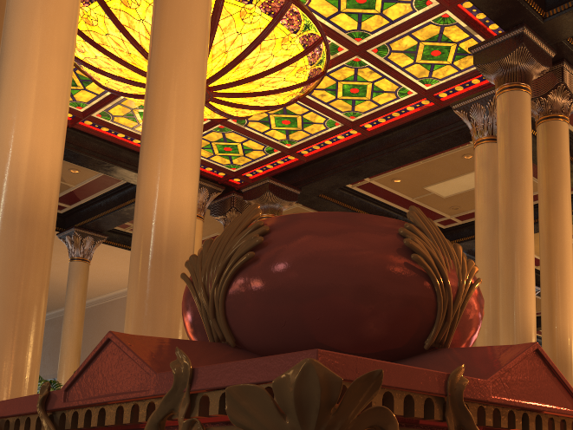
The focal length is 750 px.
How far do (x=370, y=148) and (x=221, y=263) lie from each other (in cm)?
1029

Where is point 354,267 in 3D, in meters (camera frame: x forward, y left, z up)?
(0.61, -0.06, -0.04)

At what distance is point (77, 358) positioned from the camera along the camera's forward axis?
44.4 feet

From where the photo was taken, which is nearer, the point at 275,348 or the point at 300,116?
the point at 275,348

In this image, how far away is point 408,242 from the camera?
626mm

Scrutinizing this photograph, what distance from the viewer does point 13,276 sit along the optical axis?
3708 mm

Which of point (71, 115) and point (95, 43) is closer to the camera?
point (95, 43)

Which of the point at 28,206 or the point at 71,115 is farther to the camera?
the point at 71,115

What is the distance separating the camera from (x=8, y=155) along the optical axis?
3909mm

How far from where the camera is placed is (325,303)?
61 cm

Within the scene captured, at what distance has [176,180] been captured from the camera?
4481 millimetres

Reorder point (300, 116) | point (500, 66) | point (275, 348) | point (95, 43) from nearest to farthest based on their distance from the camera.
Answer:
point (275, 348)
point (500, 66)
point (95, 43)
point (300, 116)

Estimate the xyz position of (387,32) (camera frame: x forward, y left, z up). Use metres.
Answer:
(8.42, -1.08, 1.94)

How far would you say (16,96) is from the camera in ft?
13.2

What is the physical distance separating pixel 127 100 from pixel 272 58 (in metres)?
2.63

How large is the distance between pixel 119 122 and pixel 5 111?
22.7 ft

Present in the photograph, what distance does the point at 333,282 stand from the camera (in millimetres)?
608

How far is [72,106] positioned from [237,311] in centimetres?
1030

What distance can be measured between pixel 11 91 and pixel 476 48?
5.30 metres

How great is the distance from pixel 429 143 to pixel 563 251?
9.88 ft

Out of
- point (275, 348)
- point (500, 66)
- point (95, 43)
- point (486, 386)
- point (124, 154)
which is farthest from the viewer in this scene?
point (124, 154)

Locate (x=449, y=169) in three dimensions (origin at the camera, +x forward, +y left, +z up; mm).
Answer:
(11666, -2505, 705)

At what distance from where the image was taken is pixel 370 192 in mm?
12667
